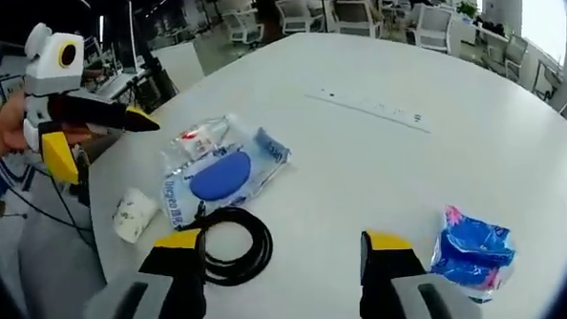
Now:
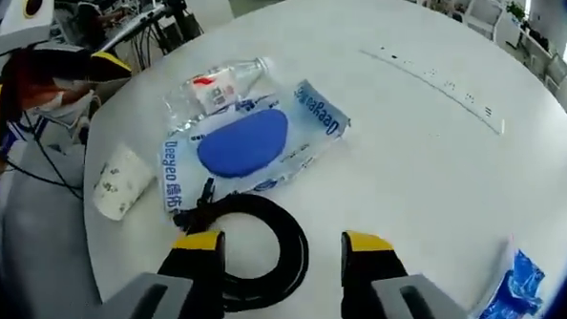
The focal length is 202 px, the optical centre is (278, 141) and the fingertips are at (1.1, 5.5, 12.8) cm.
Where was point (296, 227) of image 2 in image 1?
[261, 224]
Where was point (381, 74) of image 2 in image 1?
[319, 112]
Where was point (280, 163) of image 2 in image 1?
[246, 186]
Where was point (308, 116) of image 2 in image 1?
[263, 152]
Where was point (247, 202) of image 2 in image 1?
[228, 213]
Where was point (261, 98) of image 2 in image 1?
[230, 145]
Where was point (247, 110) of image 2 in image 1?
[222, 154]
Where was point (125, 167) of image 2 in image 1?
[137, 200]
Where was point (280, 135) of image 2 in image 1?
[245, 168]
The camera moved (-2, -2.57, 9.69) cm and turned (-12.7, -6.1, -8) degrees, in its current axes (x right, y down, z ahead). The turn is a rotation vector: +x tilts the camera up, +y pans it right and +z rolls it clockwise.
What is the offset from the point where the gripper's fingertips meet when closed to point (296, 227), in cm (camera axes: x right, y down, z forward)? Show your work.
In image 1: (261, 224)
Lens distortion: small
With the camera's turn undone = (261, 224) rotated by (12.7, 6.1, 8) degrees = (275, 174)
Shift in y = 174 - 227 = -53 px
Pixels from centre = 174 - 141 = 33 px
Depth = (focal length * move down - pixels from centre * move ahead) / shift = (202 * (-2.57) - 33 * 9.69) / (-53) = (-519.14 - 319.77) / (-53) = -838.91 / (-53) = 15.8 cm
Right of the camera: about 1.5 cm
Down from the camera: about 7.1 cm
From the fingertips = (right, down, depth) - fingertips = (1.5, 7.1, 15.8) - (1.1, 5.5, 12.8) = (0.4, 1.6, 3.0) cm
Between the fingers? no
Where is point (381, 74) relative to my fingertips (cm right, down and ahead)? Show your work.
In image 1: (319, 112)
Lens distortion: too large to triangulate
Depth by eye: about 26.9 cm
Right of the camera: about 15.8 cm
Down from the camera: about -10.3 cm
From the fingertips = (right, down, depth) - fingertips = (15.8, -10.3, 26.9) - (1.1, 5.5, 12.8) = (14.7, -15.8, 14.1) cm
Between the fingers? no
